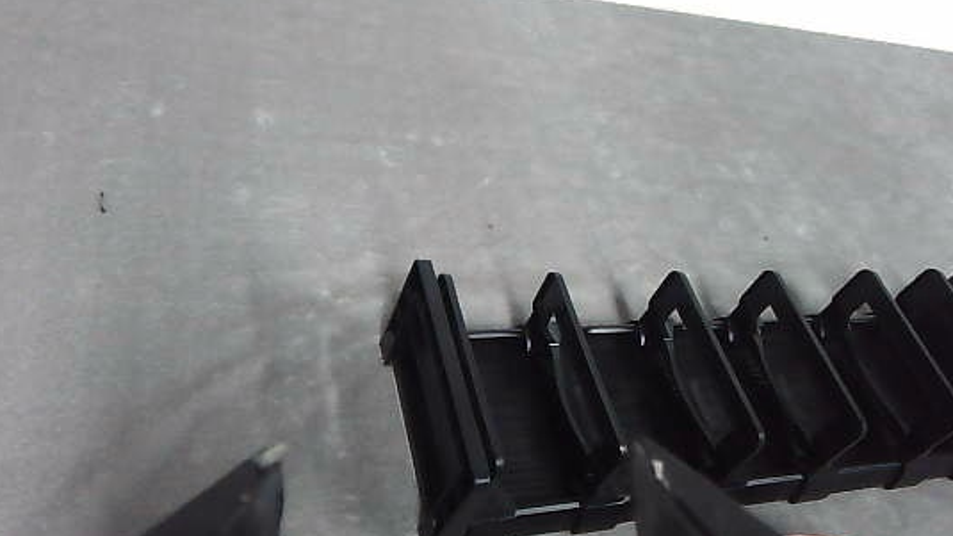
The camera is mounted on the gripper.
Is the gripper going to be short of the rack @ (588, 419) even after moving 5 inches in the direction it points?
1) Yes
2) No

1)

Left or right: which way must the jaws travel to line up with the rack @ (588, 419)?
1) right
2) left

1)

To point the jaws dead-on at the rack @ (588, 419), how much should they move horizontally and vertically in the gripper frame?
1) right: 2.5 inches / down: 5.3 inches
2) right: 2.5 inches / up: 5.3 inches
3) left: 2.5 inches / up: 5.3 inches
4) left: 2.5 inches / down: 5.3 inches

1)

